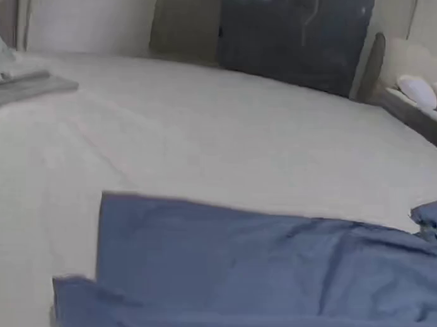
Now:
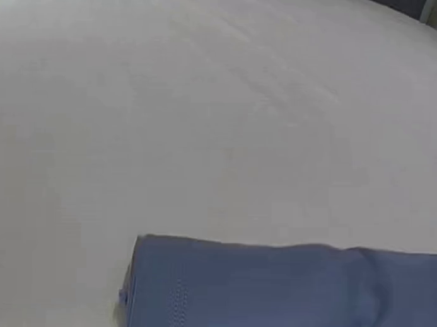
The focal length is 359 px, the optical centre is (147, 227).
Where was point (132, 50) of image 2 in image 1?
out of view
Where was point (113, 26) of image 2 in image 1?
out of view
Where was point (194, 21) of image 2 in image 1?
[83, 178]
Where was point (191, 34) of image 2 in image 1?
[73, 203]
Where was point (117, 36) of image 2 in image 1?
out of view
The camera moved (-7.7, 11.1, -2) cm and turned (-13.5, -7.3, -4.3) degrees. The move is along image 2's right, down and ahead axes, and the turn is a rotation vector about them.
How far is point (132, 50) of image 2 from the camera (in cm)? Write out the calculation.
In image 1: out of view, so can't triangulate
Depth ≈ 33.5 cm
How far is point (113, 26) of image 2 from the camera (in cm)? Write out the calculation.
In image 1: out of view, so can't triangulate
Depth ≈ 38.0 cm
